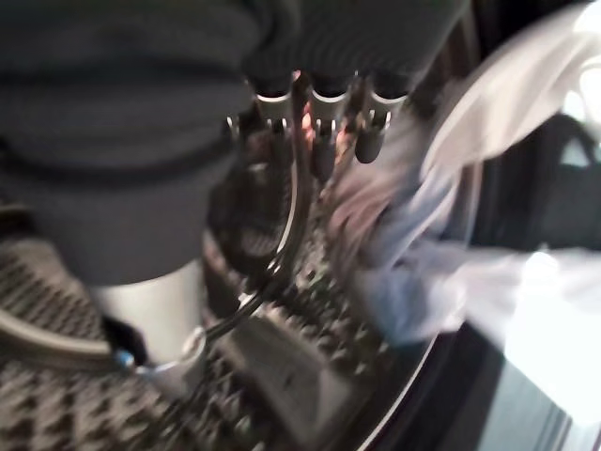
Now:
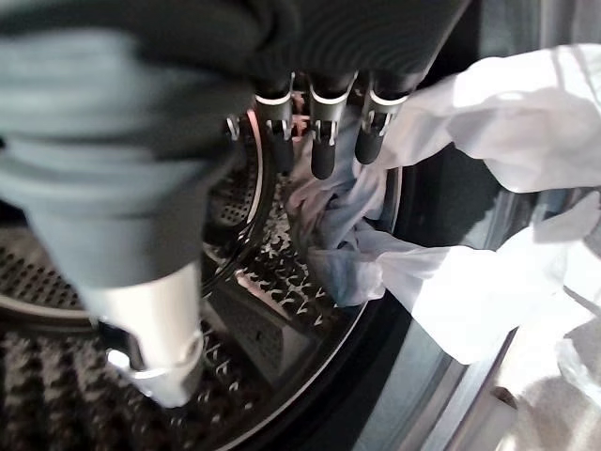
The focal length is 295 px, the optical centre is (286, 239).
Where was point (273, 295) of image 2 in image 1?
[305, 334]
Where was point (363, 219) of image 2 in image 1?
[426, 232]
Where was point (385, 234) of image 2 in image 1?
[457, 249]
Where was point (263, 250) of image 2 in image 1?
[293, 282]
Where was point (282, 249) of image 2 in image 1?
[314, 281]
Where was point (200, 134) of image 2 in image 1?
on the gripper
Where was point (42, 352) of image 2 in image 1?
[44, 390]
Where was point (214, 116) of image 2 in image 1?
on the gripper
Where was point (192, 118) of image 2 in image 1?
on the gripper
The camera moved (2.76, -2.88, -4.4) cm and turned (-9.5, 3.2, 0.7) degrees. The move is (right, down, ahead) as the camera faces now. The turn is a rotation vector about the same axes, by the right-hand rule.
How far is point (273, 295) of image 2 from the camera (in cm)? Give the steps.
Match in image 1: (305, 334)
Lens distortion: small
Without the rotation = (305, 334) rotated by (9.5, -3.2, -0.7) degrees = (289, 282)
Shift in x = 289 - 273 = 16 px
Pixels from centre = 289 - 286 = 3 px
Depth = (focal length · move right - pixels from centre · move ahead) / shift = (295 · 2.76 - 3 · (-4.4)) / 16 = (814.2 - (-13.2)) / 16 = 827.4 / 16 = 51.7 cm
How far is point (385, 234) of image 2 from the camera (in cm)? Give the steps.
Match in image 1: (457, 249)
Lens distortion: small
Without the rotation = (457, 249) rotated by (9.5, -3.2, -0.7) degrees = (437, 198)
Shift in x = 437 - 385 = 52 px
Pixels from centre = 437 - 286 = 151 px
Depth = (focal length · move right - pixels from centre · move ahead) / shift = (295 · 2.76 - 151 · (-4.4)) / 52 = (814.2 - (-664.4)) / 52 = 1478.6 / 52 = 28.4 cm
